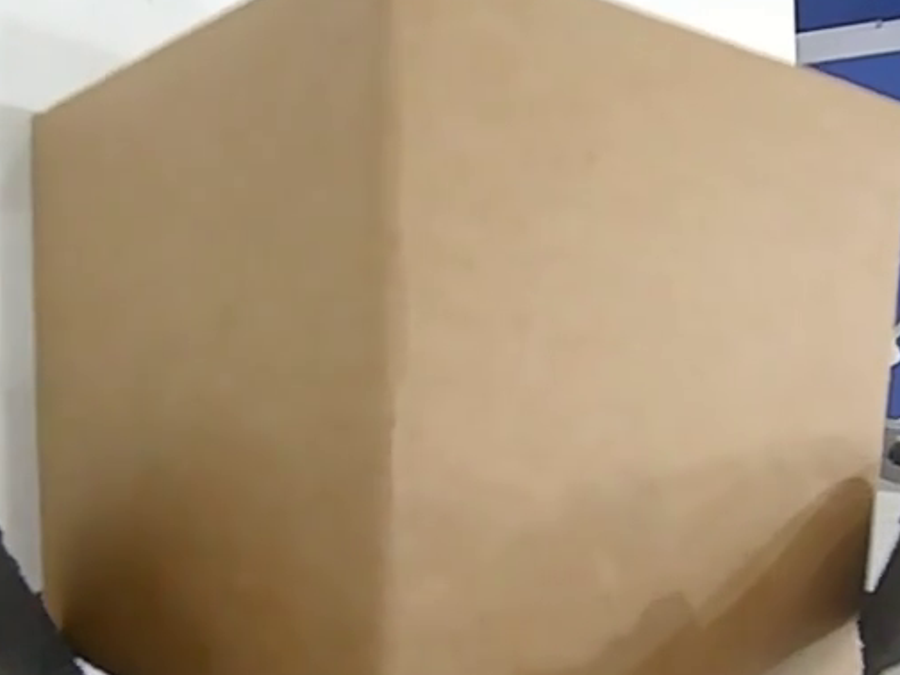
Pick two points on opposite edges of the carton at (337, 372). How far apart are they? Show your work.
Real size ~ 12.5 cm
Opposite edges: (34, 342), (881, 428)
Size in the image = sqrt((881 - 34)**2 + (428 - 342)**2) = 851 px
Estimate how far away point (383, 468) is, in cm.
8.2
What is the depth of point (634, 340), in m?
0.098
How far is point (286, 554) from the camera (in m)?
0.091
